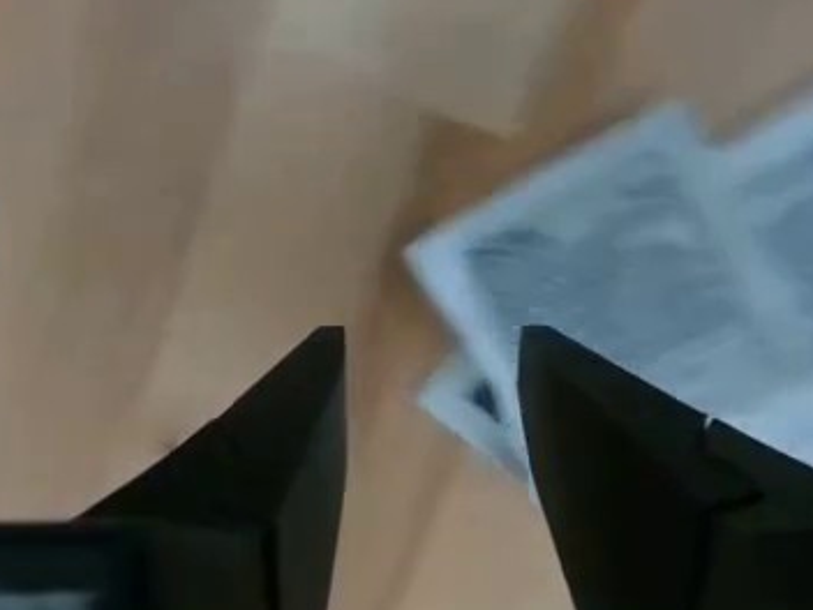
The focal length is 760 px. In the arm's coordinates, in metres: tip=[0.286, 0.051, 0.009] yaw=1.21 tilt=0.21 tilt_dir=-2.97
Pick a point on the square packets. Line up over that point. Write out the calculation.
Square packets: at (797, 266)
Spot straight below the gripper: (448, 329)
Offset right in the image ≈ 0.055 m
Offset up in the image ≈ 0.012 m
Image right, in the arm's axes = (cos(yaw), sin(yaw)) = (cos(1.21), sin(1.21)) = (0.353, 0.936)
Image up, in the arm's axes = (-sin(yaw), cos(yaw)) = (-0.936, 0.353)
Move = offset right * image right + offset up * image up = 0.055 * (0.353, 0.936) + 0.012 * (-0.936, 0.353) = (0.008, 0.056) m
Goal = tip + move = (0.286, 0.051) + (0.008, 0.056) = (0.294, 0.107) m
Distance to move = sqrt(0.008^2 + 0.056^2) = 0.057 m
Already lined up (within 0.02 m)? 0.057 >= 0.02, so no
